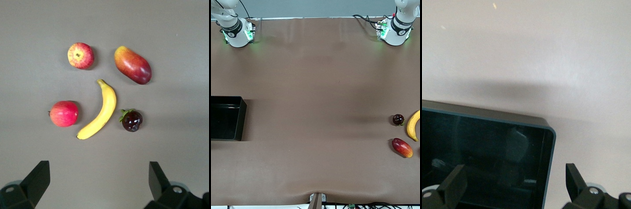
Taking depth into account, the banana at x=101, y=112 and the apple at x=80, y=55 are 16.4 cm apart.
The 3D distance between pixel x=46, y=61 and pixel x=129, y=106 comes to 28.5 cm.
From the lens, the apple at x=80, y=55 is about 43.9 cm away.
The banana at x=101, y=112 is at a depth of 48.5 cm.
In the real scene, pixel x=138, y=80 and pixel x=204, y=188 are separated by 39.9 cm, point to point.
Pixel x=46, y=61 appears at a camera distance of 51.9 cm.
